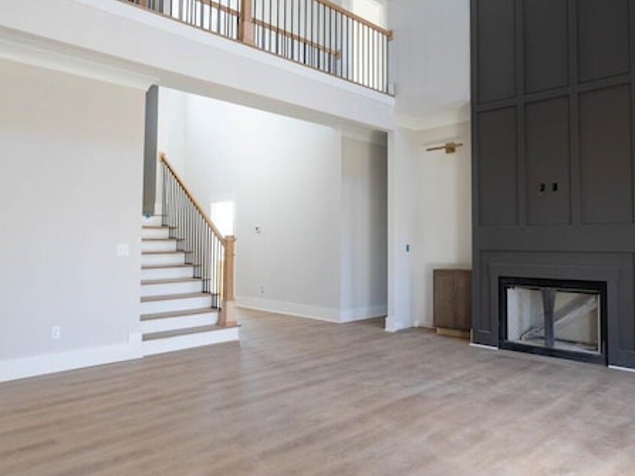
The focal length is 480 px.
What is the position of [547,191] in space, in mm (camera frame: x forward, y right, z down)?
(5044, 2540, -517)

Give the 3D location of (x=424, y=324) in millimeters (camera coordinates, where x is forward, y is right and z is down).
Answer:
(6987, 1580, 1271)

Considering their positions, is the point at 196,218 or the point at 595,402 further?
the point at 196,218

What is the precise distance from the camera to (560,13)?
4.93 m

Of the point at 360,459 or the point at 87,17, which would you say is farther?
the point at 87,17

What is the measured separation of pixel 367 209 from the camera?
7826 millimetres

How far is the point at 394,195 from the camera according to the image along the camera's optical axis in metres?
6.79

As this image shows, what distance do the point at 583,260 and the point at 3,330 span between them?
5649mm

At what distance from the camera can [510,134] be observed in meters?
5.35

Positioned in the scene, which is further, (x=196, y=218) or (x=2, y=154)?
(x=196, y=218)

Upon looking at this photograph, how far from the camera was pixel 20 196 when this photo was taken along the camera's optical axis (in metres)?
4.79

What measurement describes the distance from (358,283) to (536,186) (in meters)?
3.41

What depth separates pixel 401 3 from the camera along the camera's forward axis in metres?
6.74

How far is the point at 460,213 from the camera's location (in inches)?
259

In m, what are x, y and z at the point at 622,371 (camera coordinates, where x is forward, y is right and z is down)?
(4.44, 2.97, 1.30)

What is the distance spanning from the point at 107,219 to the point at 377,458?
12.6ft

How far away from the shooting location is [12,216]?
4750 mm

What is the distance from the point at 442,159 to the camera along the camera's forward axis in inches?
267

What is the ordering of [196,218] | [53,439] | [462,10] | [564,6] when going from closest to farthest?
[53,439] < [564,6] < [462,10] < [196,218]

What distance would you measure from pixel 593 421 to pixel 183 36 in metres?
4.74

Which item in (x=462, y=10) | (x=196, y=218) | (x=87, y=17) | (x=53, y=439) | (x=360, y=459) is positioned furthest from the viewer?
(x=196, y=218)

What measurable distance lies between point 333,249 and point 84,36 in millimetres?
4449

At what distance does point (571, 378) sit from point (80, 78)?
565 cm
